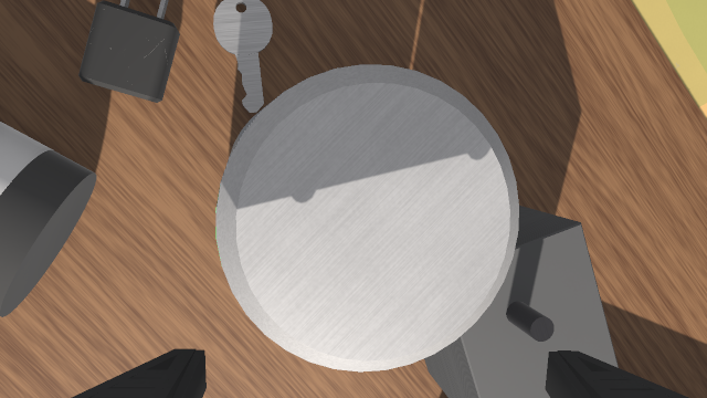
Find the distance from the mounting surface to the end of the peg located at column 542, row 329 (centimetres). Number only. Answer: 1.6
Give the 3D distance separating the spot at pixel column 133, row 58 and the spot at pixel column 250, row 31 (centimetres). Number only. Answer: 4.5
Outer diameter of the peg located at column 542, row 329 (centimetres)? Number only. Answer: 0.7
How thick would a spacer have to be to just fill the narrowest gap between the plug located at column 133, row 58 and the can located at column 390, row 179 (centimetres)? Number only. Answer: 3.0
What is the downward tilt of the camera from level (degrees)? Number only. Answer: 77
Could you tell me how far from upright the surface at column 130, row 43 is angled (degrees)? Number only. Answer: 90
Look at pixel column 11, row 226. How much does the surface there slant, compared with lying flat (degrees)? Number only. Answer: 15
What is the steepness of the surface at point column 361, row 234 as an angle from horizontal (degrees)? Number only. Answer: 0
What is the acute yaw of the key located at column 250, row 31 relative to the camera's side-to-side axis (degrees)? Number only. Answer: 75
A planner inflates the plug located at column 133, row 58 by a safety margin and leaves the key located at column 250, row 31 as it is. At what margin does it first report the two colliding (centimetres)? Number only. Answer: 1.3
